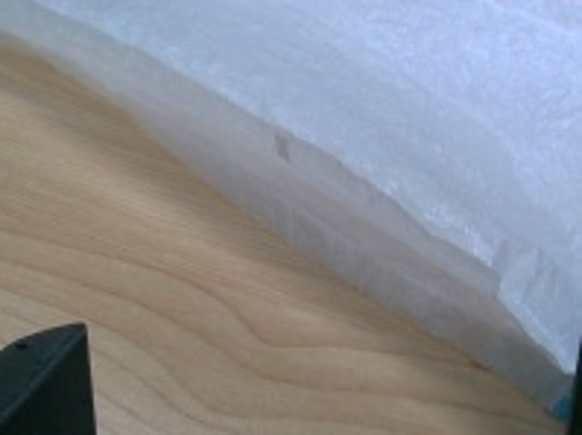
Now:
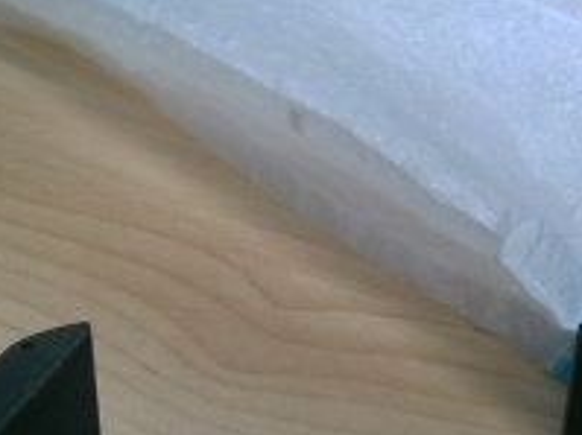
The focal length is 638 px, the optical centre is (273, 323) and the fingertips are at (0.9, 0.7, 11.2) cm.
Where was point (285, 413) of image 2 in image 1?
out of view
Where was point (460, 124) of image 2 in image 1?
[454, 145]
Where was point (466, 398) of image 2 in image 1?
out of view
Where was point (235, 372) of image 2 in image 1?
[221, 415]
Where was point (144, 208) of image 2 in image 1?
[128, 238]
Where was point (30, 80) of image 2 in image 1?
[11, 102]
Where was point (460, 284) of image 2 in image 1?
[457, 317]
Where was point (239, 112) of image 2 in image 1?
[225, 138]
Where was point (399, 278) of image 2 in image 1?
[393, 311]
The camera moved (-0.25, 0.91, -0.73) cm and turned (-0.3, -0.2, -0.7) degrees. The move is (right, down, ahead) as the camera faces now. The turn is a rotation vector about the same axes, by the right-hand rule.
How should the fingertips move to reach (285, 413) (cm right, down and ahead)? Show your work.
Same point in image 1: out of view, so can't triangulate
Estimated depth: about 15.4 cm
Right of the camera = (x - centre x) * depth / focal length = (285 - 273) * 15.4 / 638 = 0.3 cm
Down from the camera = (y - centre y) * depth / focal length = (413 - 323) * 15.4 / 638 = 2.2 cm
Offset = (right, down, depth) - fingertips = (0.3, 2.2, 15.4) - (0.9, 0.7, 11.2) = (-0.6, 1.5, 4.2) cm
Between the fingers? no
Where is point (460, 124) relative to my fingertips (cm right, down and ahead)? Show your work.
Same point in image 1: (454, 145)
Lens distortion: small
Without the rotation = (454, 145) rotated by (0.3, 0.2, 0.7) degrees = (459, 143)
Disparity in y = 143 - 124 = 19 px
Pixels from centre = 143 - 323 = -180 px
Depth = (focal length * move down - pixels from centre * move ahead) / disparity = (638 * 0.91 - (-180) * (-0.73)) / 19 = (580.58 - 131.4) / 19 = 449.18 / 19 = 23.6 cm
Right of the camera = (x - centre x) * depth / focal length = (460 - 273) * 23.6 / 638 = 6.9 cm
Down from the camera = (y - centre y) * depth / focal length = (124 - 323) * 23.6 / 638 = -7.4 cm
Offset = (right, down, depth) - fingertips = (6.9, -7.4, 23.6) - (0.9, 0.7, 11.2) = (6.0, -8.1, 12.4) cm
Between the fingers? no
